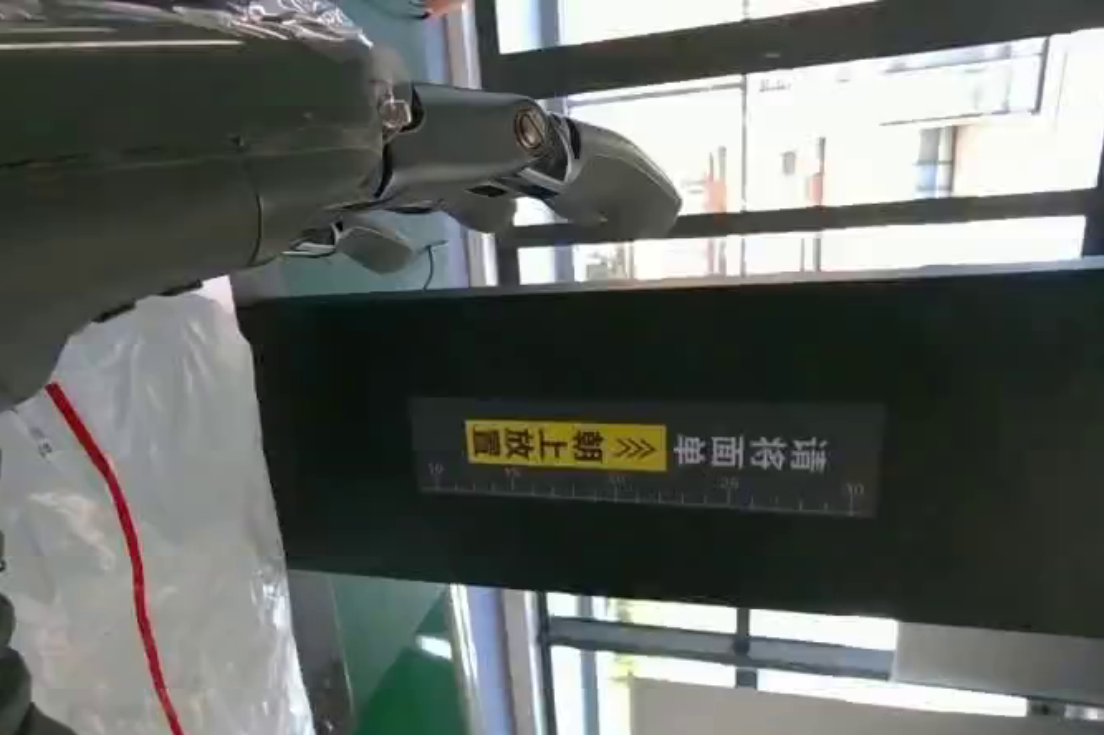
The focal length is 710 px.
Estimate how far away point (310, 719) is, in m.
0.368
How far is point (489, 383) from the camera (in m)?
0.280
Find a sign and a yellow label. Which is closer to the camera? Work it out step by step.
Sign: at (734, 456), depth ≈ 25.6 cm
Yellow label: at (505, 442), depth ≈ 28.5 cm
Comparison: 25.6 < 28.5
Closer to the camera: sign
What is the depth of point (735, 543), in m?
0.266
